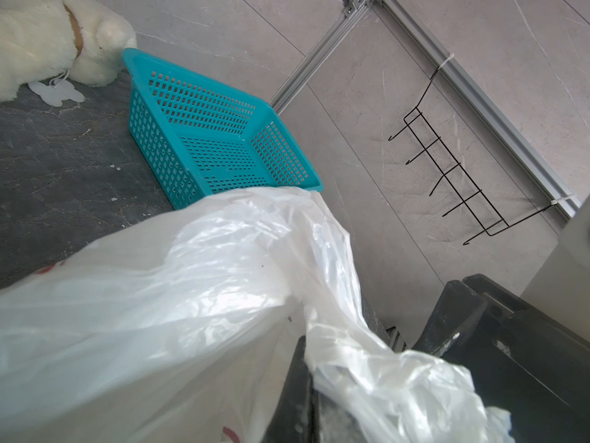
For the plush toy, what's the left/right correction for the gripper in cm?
32.8 cm to the left.
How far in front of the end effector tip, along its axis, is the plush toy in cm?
27.0 cm.
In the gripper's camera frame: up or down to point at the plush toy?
Up.
